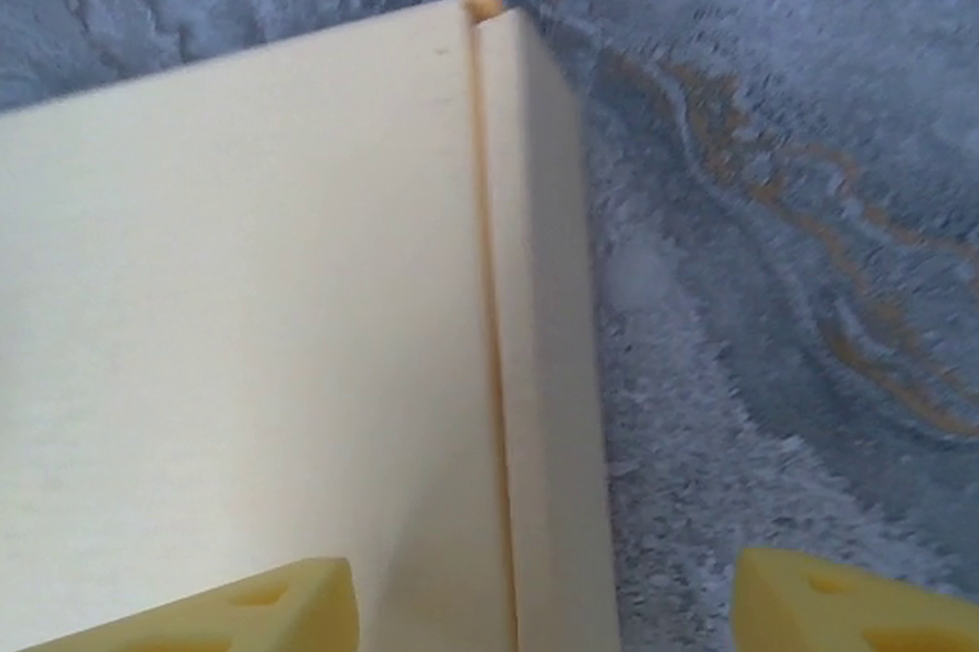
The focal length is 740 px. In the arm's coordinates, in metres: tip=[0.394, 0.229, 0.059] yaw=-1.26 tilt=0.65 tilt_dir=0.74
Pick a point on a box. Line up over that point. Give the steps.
Box: at (213, 326)
Where the gripper would land: (548, 582)
Offset right in the picture: about -0.053 m
Offset up in the picture: about 0.036 m
Picture right, in the arm's axes = (cos(yaw), sin(yaw)) = (cos(-1.26), sin(-1.26)) = (0.306, -0.952)
Picture up, in the arm's axes = (-sin(yaw), cos(yaw)) = (0.952, 0.306)
Move = offset right * picture right + offset up * picture up = -0.053 * (0.306, -0.952) + 0.036 * (0.952, 0.306) = (0.018, 0.061) m
New position = tip + move = (0.394, 0.229) + (0.018, 0.061) = (0.412, 0.290) m
Length of the move = sqrt(0.018^2 + 0.061^2) = 0.064 m
Lined up before moving (within 0.02 m)? 0.064 >= 0.02, so no
